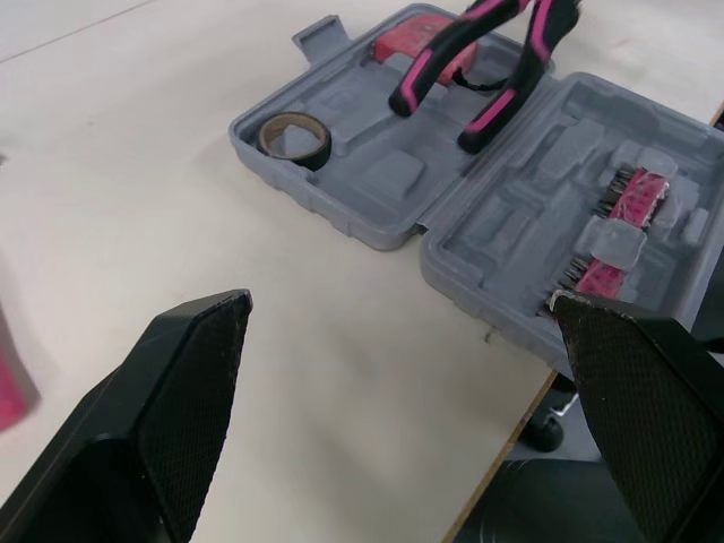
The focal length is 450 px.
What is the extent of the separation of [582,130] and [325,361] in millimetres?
212

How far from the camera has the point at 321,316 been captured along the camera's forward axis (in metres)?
0.21

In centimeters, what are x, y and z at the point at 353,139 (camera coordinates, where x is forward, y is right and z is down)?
(26.3, -0.6, -7.8)

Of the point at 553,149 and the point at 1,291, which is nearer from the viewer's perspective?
the point at 1,291

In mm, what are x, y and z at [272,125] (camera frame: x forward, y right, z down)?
(261, -54, -86)

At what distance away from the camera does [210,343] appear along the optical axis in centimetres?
7.7

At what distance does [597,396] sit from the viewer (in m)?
0.08

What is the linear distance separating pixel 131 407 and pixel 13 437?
0.16 meters

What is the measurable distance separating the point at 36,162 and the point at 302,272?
0.564 ft

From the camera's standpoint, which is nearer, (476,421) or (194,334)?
(194,334)

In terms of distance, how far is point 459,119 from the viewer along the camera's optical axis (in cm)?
28.1

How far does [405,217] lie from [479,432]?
109 mm

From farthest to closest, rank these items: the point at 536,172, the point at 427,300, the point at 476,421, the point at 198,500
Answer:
the point at 536,172 > the point at 427,300 > the point at 476,421 > the point at 198,500

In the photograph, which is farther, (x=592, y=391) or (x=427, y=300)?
(x=427, y=300)

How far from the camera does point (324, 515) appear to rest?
0.16 meters

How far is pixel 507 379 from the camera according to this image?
0.19m

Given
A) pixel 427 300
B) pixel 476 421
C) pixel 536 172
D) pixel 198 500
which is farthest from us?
pixel 536 172

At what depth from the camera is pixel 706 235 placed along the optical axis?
229 mm

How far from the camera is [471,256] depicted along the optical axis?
220 mm

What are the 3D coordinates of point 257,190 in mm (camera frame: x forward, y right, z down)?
(246, -58, -44)

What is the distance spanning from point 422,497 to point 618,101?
26.9 cm

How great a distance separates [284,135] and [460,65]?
0.444ft

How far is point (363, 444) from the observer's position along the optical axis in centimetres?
17.7
